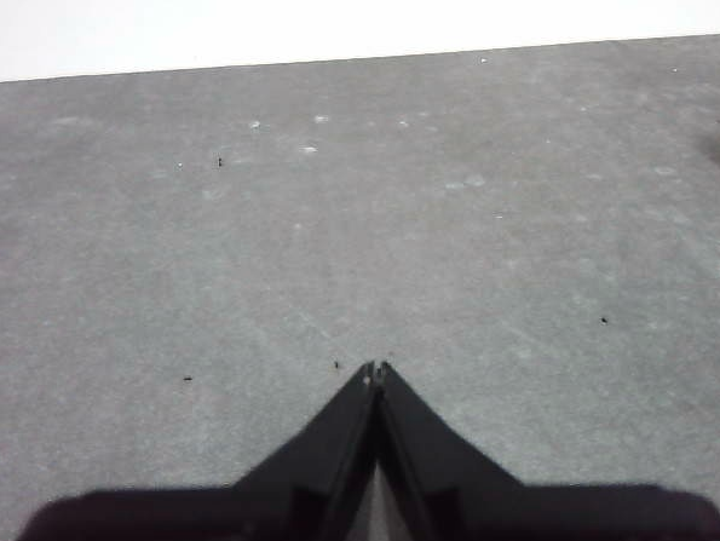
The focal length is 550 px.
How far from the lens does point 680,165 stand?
438 millimetres

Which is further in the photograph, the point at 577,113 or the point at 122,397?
the point at 577,113

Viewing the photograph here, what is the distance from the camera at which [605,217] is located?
37.9 centimetres

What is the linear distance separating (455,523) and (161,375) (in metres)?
0.242

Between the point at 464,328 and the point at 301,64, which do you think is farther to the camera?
the point at 301,64

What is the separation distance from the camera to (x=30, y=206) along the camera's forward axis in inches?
16.34

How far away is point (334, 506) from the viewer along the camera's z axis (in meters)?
0.079

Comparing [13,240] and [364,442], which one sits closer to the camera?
[364,442]

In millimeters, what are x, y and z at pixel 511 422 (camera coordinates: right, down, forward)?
(67, 68, 243)

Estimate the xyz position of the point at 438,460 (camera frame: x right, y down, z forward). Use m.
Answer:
(0.012, 0.029, 0.085)

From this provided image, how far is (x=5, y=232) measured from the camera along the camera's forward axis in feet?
1.271

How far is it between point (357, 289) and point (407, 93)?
341 mm

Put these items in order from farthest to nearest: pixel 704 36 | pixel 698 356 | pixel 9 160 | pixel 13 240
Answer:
pixel 704 36, pixel 9 160, pixel 13 240, pixel 698 356

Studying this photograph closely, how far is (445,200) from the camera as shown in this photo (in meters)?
0.404

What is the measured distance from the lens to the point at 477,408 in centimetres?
25.0

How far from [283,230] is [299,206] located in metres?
0.035

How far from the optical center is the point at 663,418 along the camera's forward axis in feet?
0.795

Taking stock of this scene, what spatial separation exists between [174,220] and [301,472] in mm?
339

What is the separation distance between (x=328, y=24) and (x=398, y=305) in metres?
0.492

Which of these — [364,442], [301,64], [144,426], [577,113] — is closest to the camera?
[364,442]

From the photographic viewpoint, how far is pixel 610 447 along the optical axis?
231mm

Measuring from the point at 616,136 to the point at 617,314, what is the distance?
25.5 centimetres

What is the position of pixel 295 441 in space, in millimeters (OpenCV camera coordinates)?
(-11, 29, 93)
